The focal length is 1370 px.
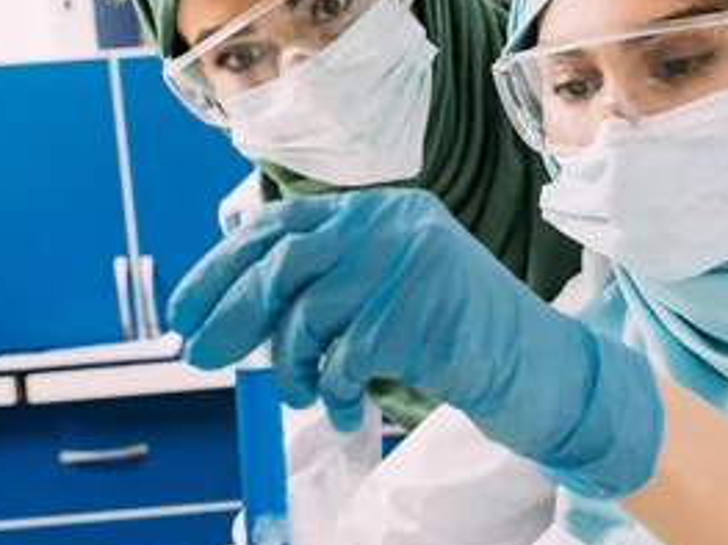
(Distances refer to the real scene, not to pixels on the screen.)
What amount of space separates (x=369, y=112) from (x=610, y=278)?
345mm

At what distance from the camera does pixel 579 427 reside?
2.03 feet

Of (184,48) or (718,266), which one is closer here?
(718,266)

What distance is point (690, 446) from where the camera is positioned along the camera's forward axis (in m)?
0.69

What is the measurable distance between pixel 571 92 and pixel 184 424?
2014mm

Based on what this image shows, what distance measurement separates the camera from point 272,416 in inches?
21.7

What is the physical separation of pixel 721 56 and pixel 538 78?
0.56ft

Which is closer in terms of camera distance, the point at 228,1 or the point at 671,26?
the point at 671,26

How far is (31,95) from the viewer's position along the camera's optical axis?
327 cm

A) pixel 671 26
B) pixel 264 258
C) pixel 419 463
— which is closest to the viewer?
pixel 264 258

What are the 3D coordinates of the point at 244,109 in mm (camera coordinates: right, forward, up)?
(-135, 1647, 188)

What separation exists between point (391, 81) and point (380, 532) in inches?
22.2

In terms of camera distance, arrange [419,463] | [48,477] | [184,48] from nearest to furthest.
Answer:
[419,463] < [184,48] < [48,477]

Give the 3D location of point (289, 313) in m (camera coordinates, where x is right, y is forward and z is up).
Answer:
(-0.03, 0.57, -0.02)

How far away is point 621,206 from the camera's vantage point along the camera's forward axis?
1245 mm

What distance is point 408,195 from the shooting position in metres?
0.60

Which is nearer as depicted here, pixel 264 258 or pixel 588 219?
pixel 264 258

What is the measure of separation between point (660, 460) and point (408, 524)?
712 mm

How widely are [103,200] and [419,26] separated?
177cm

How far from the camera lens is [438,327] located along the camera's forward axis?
0.59m

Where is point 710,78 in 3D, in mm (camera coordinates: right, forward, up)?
(308, 1214, 174)

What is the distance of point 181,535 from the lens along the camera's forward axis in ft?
10.4

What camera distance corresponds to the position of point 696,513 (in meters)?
0.69
